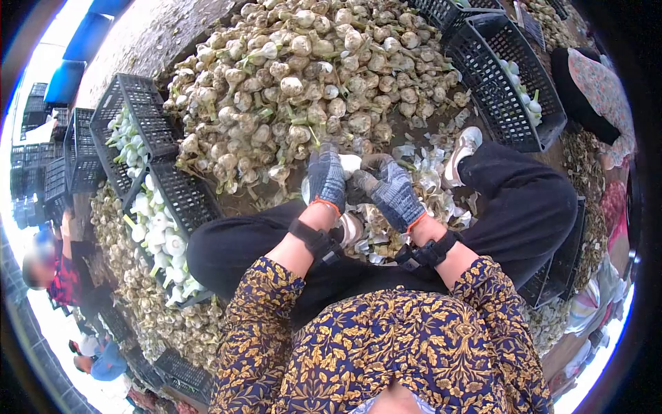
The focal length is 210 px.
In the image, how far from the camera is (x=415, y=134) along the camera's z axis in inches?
22.69

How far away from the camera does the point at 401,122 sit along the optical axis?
58.2 centimetres

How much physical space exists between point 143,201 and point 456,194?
104.8 centimetres

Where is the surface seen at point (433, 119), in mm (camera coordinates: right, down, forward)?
(361, -277, 562)

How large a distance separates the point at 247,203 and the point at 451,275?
632 mm

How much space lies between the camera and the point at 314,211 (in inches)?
11.67

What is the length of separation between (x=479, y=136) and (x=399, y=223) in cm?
54.1

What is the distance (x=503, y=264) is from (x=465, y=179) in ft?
0.99

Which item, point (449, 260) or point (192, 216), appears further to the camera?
point (192, 216)

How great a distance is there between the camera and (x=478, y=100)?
50.5 cm

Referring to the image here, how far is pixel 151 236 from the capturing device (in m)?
0.51

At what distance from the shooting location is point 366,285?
0.36m

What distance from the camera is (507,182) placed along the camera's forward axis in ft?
0.95

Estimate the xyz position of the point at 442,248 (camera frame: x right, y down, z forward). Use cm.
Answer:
(16.9, 5.7, 25.3)

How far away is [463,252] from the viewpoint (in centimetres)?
24.4

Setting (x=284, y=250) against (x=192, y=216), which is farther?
(x=192, y=216)

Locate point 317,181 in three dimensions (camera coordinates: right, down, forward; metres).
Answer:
(-0.004, -0.037, 0.308)

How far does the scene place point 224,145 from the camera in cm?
59.3

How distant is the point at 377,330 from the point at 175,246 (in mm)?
578

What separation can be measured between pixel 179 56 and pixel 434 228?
1050 mm
